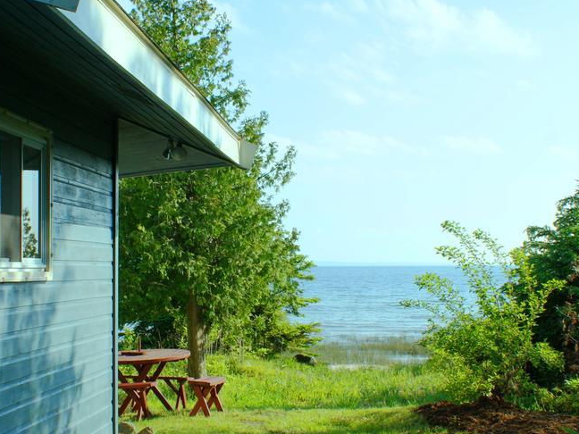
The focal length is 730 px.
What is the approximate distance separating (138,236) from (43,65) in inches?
258

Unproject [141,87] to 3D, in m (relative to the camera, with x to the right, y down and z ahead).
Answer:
(-0.88, -0.77, 4.29)

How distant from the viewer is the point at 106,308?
610 cm

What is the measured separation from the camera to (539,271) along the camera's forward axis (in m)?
10.5

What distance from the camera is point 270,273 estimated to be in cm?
1218

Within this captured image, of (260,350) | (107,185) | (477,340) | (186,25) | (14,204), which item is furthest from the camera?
(260,350)

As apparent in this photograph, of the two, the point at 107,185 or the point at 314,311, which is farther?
the point at 314,311

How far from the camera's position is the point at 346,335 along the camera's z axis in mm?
33786

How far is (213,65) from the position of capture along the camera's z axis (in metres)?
12.0

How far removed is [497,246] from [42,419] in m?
6.70

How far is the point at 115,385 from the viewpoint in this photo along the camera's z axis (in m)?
6.27

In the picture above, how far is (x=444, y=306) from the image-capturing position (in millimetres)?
9596

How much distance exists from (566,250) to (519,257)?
86 centimetres

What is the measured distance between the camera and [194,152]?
7164 millimetres

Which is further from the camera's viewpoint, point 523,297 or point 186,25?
point 186,25

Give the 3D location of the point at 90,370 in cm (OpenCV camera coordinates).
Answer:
(-158, 122, 567)

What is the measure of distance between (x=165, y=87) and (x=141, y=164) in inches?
159

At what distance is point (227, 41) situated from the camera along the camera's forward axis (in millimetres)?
12176

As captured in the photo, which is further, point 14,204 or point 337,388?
point 337,388

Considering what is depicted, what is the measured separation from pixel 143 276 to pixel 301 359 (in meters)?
9.65

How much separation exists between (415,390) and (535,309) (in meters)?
3.50

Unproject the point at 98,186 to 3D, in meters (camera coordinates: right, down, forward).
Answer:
(-1.56, -0.25, 5.88)

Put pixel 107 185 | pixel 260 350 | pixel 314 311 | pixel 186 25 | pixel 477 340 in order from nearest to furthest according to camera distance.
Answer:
pixel 107 185 → pixel 477 340 → pixel 186 25 → pixel 260 350 → pixel 314 311
